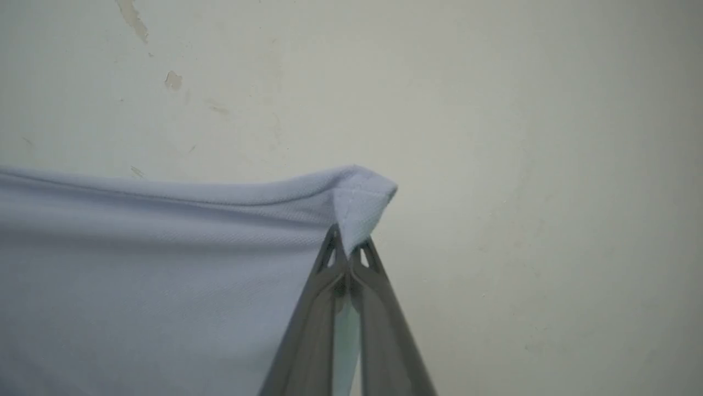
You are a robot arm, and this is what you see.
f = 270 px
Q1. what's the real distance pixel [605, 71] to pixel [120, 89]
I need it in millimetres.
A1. 536 mm.

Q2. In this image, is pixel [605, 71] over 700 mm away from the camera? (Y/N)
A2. N.

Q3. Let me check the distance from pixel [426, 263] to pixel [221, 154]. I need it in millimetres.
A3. 275 mm.

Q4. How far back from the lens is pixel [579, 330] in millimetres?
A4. 331 mm.

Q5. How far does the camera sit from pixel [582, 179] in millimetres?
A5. 298 mm.

